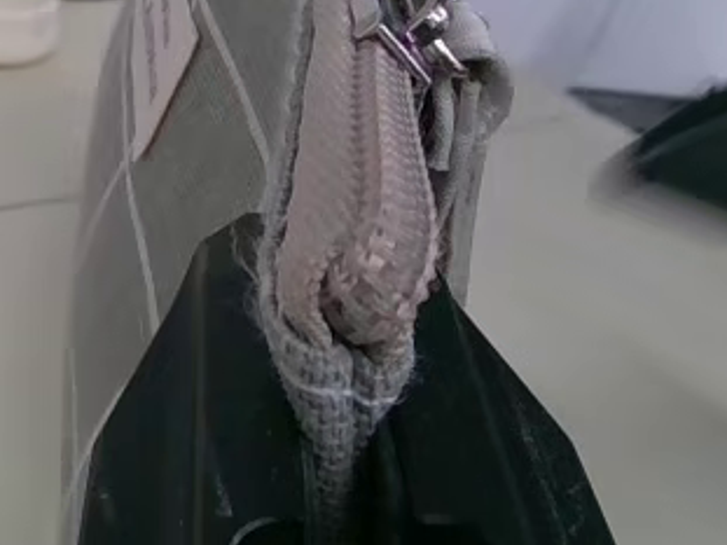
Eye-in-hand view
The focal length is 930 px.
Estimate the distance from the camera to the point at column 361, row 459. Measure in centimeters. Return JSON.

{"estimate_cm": 6.7}

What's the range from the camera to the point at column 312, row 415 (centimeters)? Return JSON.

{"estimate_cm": 6.5}

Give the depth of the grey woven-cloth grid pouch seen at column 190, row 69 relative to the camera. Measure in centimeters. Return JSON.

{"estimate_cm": 13.0}

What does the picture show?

A close-up of a black gripper at the end of a grey zippered fabric pouch with thin white lines, above a pale tiled surface.

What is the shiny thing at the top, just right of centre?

Metal zipper hardware

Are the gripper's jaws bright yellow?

No, the gripper's jaws are black.

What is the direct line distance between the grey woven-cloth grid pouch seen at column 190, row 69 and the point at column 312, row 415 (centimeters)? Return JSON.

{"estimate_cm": 7.9}

